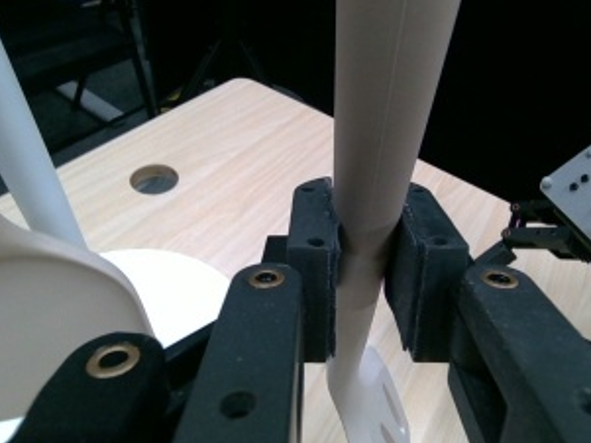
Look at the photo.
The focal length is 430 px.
Camera distance of the surface at (26, 128), in meters?
0.172 m
need distance the surface at (181, 365) to the surface at (105, 404)
(Unit: meters)
0.017 m
Which is at less depth: the surface at (344, 106) or the surface at (6, 269)?
The surface at (344, 106)
What's the depth to the surface at (181, 365), in meters?
0.070 m
Please compare the surface at (38, 181) and the surface at (61, 0) and say which is nearer to the camera.
The surface at (38, 181)
Along the viewing direction, how far away is the surface at (105, 404), in meters?
0.054 m
